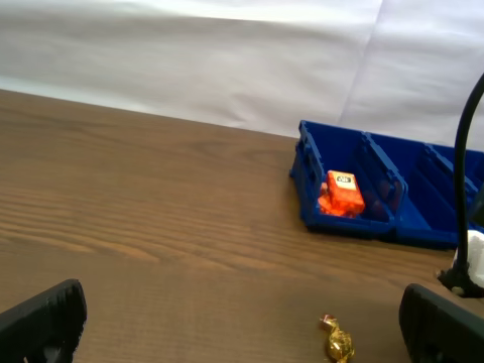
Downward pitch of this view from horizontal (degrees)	32
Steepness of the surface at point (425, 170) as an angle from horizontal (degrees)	89
